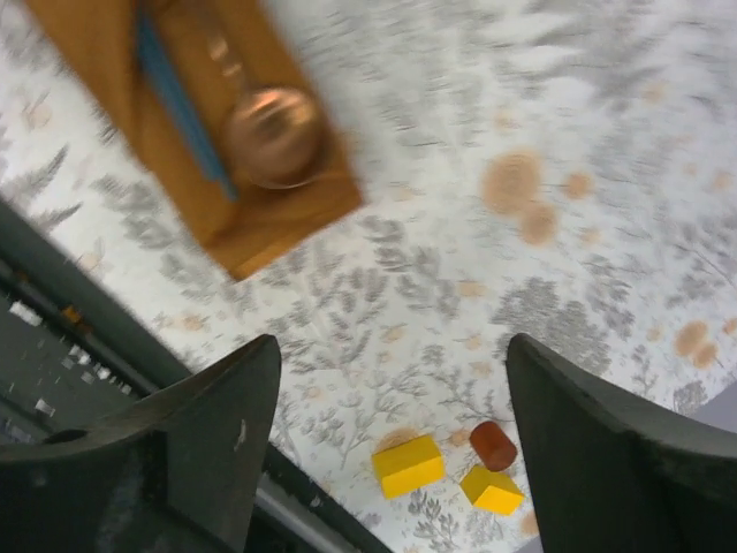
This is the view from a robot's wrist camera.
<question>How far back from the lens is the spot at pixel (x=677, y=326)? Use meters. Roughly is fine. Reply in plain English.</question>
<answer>Relative to the camera, the spot at pixel (x=677, y=326) sits at a depth of 0.45 m.</answer>
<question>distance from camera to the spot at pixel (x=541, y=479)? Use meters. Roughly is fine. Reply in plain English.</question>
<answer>The spot at pixel (x=541, y=479) has a depth from the camera of 0.11 m.</answer>
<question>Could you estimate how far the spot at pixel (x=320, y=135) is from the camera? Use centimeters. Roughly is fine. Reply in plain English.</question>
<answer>Seen from the camera, the spot at pixel (x=320, y=135) lies at a depth of 26 cm.</answer>
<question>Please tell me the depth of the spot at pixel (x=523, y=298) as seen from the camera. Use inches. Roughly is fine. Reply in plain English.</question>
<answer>In this image, the depth of the spot at pixel (x=523, y=298) is roughly 15 in.</answer>
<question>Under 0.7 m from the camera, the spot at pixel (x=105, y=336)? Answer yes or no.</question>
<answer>yes</answer>
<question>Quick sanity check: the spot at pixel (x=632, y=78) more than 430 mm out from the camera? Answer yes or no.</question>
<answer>no</answer>
